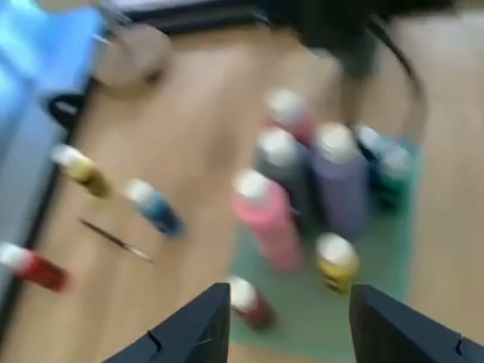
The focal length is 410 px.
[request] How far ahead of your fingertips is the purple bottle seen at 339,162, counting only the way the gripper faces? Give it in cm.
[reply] 27.4
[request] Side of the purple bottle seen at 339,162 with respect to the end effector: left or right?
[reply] right
